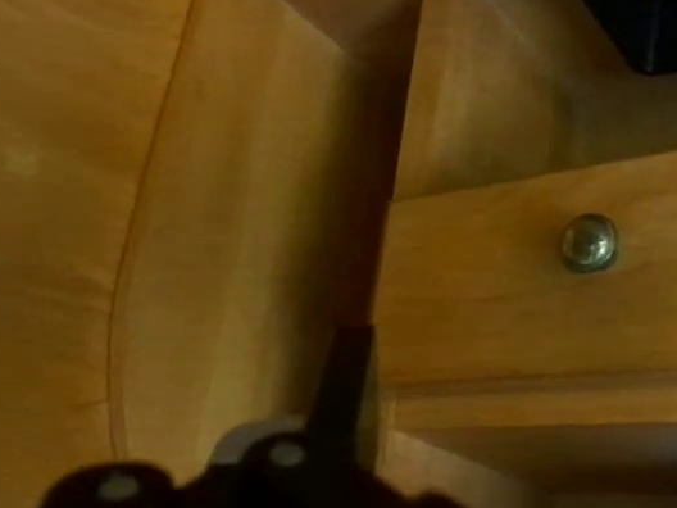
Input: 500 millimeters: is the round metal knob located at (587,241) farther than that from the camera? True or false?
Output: false
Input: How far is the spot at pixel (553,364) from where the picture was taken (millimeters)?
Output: 317 millimeters
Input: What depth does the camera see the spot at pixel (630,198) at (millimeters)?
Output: 319 millimeters
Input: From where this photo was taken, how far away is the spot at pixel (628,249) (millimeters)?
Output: 311 millimeters
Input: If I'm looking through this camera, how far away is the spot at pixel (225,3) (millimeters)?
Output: 484 millimeters
